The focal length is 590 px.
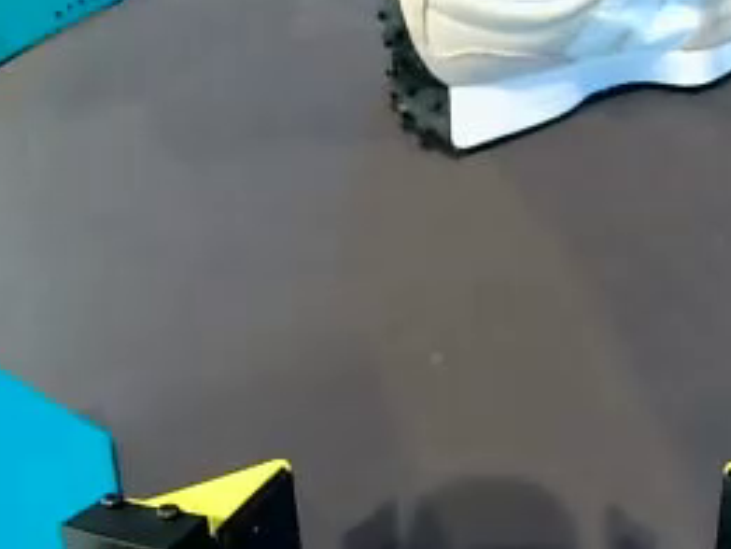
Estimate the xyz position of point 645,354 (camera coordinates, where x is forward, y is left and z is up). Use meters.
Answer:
(0.239, -0.122, -0.037)

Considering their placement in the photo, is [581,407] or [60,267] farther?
[60,267]

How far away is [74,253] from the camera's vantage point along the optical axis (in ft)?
1.12

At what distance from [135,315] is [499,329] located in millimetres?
193

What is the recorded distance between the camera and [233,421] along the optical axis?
26.6 centimetres

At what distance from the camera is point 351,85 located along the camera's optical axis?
0.36m

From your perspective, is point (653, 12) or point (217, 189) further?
point (217, 189)

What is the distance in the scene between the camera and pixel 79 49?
0.47 m

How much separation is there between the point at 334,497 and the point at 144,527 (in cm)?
17.1

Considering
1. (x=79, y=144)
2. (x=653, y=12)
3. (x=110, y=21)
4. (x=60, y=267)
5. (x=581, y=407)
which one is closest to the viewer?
(x=581, y=407)

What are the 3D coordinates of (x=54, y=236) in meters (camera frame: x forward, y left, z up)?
(0.353, 0.208, 0.022)

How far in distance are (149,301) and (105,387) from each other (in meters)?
0.05

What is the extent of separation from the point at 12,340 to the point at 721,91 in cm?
46.5

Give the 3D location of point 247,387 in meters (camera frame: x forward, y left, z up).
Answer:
(0.273, 0.057, -0.053)

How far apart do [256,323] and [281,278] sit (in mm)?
26

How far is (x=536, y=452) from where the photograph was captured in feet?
0.76

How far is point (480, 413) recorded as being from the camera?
245 mm

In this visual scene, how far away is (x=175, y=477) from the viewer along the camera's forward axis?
0.26 meters

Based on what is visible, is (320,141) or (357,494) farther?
(320,141)

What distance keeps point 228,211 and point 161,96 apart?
13.4 centimetres

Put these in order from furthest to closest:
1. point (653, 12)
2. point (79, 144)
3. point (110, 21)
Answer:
1. point (110, 21)
2. point (79, 144)
3. point (653, 12)

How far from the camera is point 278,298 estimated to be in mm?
294

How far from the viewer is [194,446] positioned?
264 mm
